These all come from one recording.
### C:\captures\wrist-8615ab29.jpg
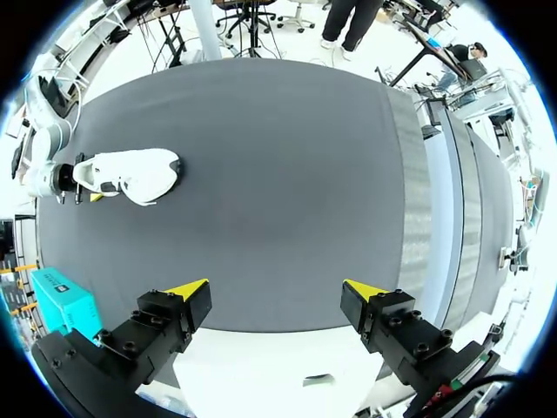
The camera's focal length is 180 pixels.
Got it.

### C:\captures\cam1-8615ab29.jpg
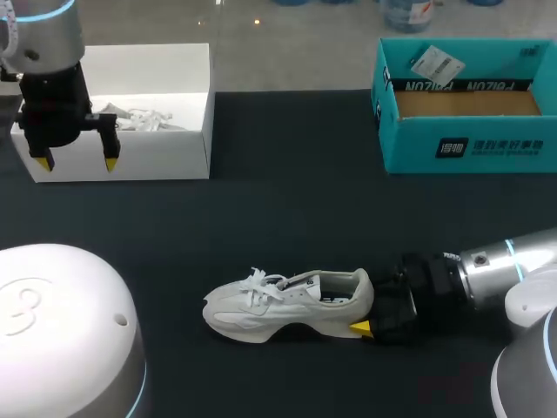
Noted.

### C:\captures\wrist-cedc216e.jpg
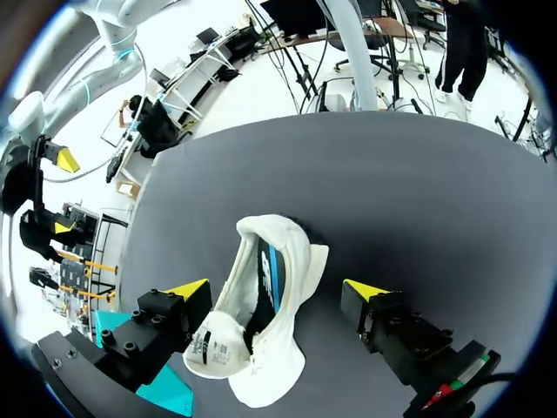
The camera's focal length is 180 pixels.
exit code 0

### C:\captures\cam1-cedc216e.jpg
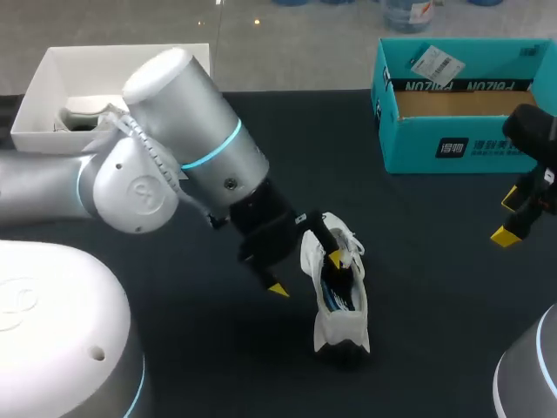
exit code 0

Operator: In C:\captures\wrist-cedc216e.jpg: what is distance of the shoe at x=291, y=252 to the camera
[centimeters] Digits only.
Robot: 17.2
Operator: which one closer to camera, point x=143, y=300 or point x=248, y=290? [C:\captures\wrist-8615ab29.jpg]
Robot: point x=143, y=300
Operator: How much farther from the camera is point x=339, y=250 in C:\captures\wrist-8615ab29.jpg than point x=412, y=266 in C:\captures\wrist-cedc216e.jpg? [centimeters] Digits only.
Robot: 18.0
